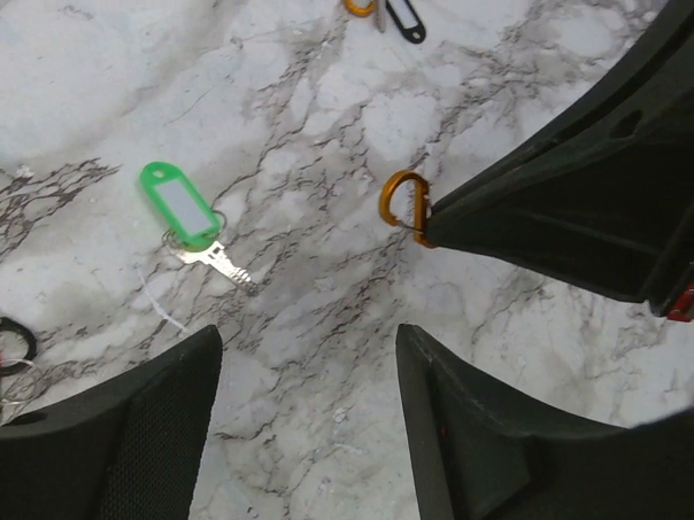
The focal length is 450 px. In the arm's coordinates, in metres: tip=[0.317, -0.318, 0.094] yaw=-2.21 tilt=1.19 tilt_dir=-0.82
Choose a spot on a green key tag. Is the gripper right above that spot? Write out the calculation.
Green key tag: at (186, 212)
Going straight down, the gripper lands at: (250, 359)
Gap right in the picture ≈ -0.036 m
Gap up in the picture ≈ 0.067 m
Picture right, in the arm's axes = (cos(yaw), sin(yaw)) = (cos(-2.21), sin(-2.21)) = (-0.597, -0.803)
Picture up, in the arm's axes = (-sin(yaw), cos(yaw)) = (0.803, -0.597)
Move = gap right × picture right + gap up × picture up = -0.036 × (-0.597, -0.803) + 0.067 × (0.803, -0.597) = (0.075, -0.011) m
Target = tip + move = (0.317, -0.318) + (0.075, -0.011) = (0.392, -0.329) m
Length of the move = √(0.075² + (-0.011)²) = 0.076 m
Lined up (within 0.02 m)? 0.076 ≥ 0.02, so no
